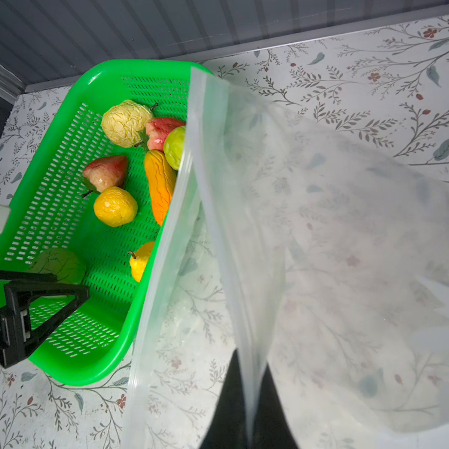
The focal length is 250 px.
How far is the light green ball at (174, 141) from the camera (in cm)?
32.1
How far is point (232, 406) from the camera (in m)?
0.070
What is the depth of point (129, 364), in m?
0.340
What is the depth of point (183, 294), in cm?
34.8
